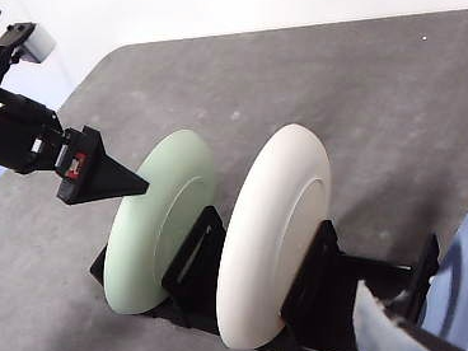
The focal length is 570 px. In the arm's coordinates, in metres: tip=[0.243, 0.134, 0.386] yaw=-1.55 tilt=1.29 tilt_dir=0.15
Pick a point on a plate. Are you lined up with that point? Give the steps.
Plate: pixel (281, 207)
Spot straight below the gripper: below the image
Offset right in the image: about 0.018 m
Offset up in the image: about 0.220 m
Image right, in the arm's axes = (cos(yaw), sin(yaw)) = (cos(-1.55), sin(-1.55)) = (0.021, -1.000)
Image up, in the arm's axes = (-sin(yaw), cos(yaw)) = (1.000, 0.021)
Move = offset right * image right + offset up * image up = 0.018 * (0.021, -1.000) + 0.220 * (1.000, 0.021) = (0.220, -0.013) m
Target = tip + move = (0.243, 0.134) + (0.220, -0.013) = (0.463, 0.121) m
Distance to move = sqrt(0.220^2 + (-0.013)^2) = 0.220 m
Lined up (within 0.02 m)? 0.220 >= 0.02, so no
